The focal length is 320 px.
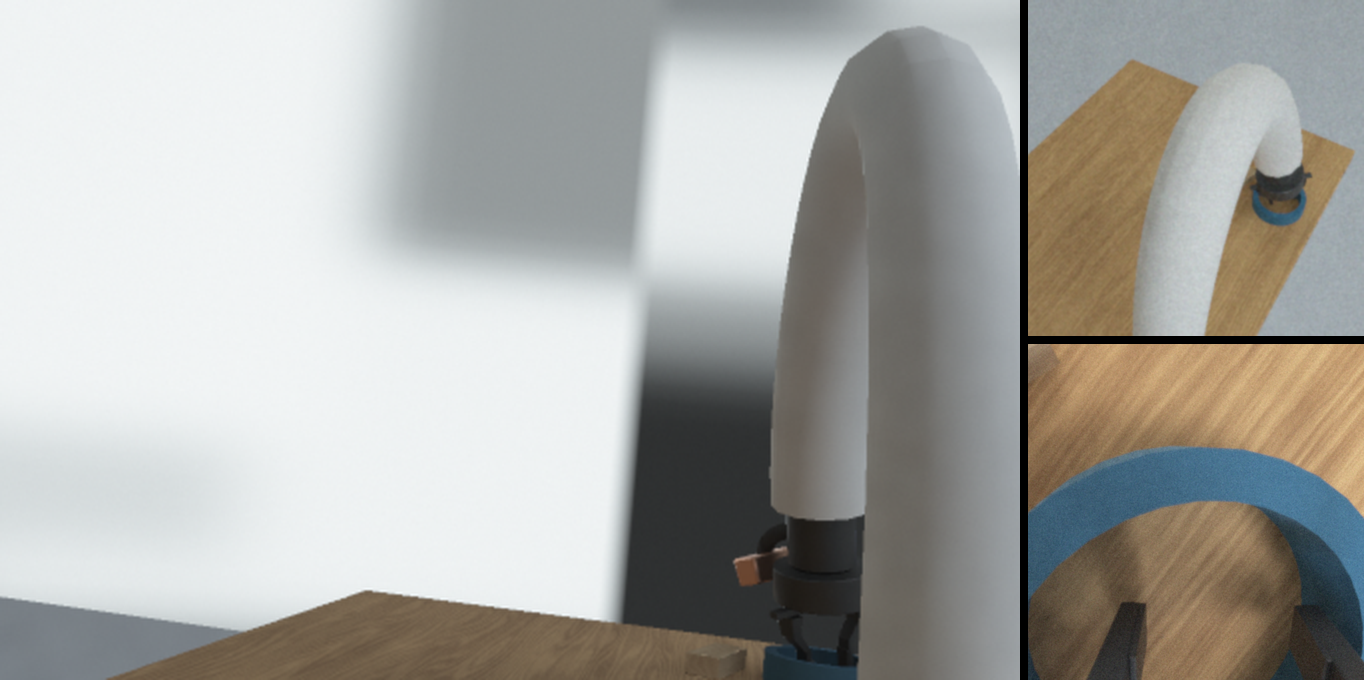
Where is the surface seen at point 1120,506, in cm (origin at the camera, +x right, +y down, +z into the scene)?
(-1.2, -0.1, 5.2)

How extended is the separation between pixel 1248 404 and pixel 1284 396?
0.010 metres

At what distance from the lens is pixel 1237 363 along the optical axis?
0.251 feet

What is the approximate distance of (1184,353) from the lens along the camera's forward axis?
7.3 cm

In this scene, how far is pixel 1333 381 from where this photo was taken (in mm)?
84

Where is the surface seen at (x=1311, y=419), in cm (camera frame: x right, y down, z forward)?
(3.0, -2.4, 8.5)

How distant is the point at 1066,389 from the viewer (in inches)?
2.66

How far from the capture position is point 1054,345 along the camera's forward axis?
0.215 ft

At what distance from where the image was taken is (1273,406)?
0.081 m

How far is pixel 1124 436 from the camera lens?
7.3 cm

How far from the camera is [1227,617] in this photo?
0.296 feet

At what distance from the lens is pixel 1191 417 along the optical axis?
0.250 ft

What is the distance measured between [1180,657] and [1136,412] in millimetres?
67

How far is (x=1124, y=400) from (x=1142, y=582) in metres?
0.044

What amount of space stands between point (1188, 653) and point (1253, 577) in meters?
0.028

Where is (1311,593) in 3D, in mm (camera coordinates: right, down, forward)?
(33, 23, 90)
